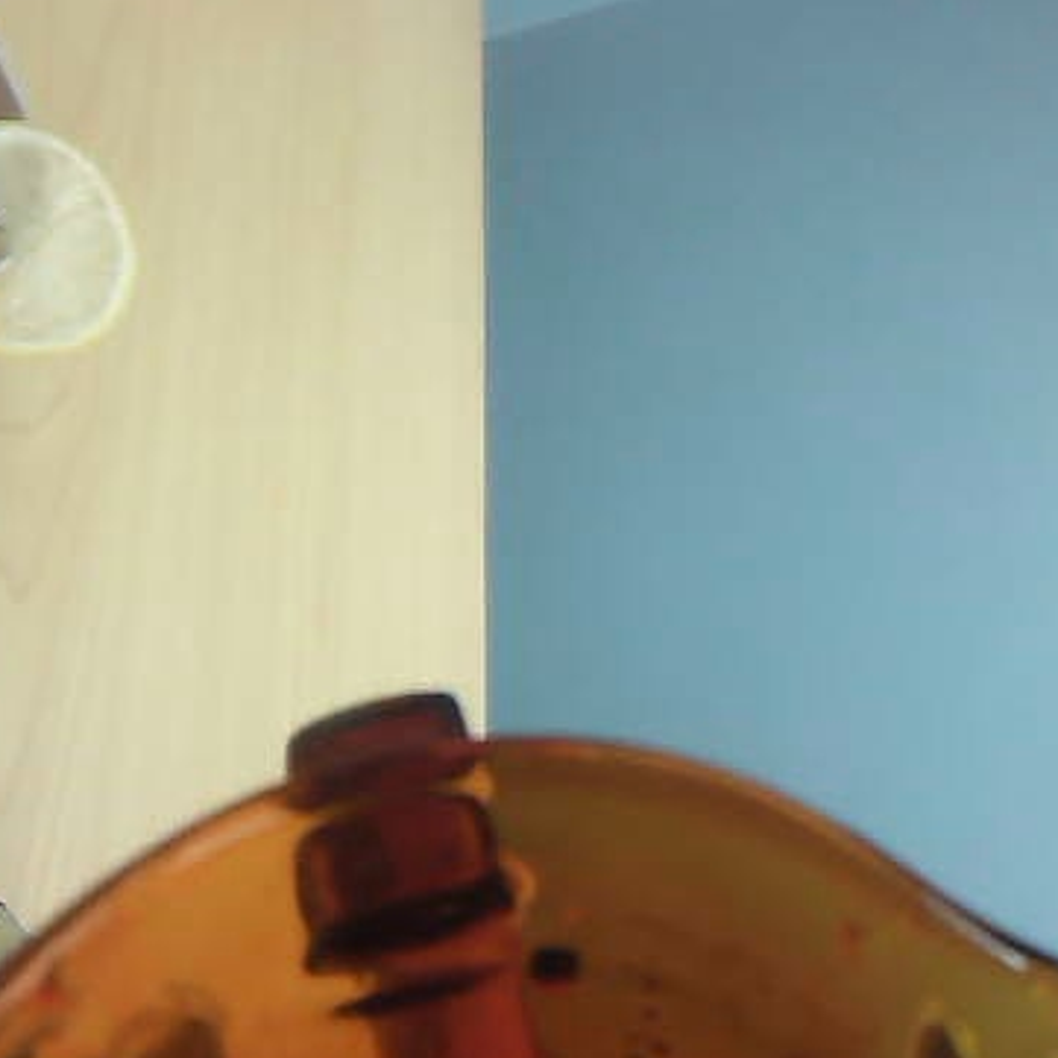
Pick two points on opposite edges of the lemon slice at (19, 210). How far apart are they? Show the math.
Physical span ≈ 5.6 cm
Endpoints: (19, 121), (19, 353)
Span in the image = 353 − 121 = 232 px
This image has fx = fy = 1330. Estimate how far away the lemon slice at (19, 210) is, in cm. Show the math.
Depth = focal length × physical span / span in the image = 1330 × 5.6 / 232 = 32.1 cm
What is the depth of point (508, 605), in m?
1.916
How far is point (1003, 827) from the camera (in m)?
1.586
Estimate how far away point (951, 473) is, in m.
1.812
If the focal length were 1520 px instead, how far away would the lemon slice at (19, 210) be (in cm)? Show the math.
Depth = focal length × physical span / span in the image = 1520 × 5.6 / 232 = 36.7 cm
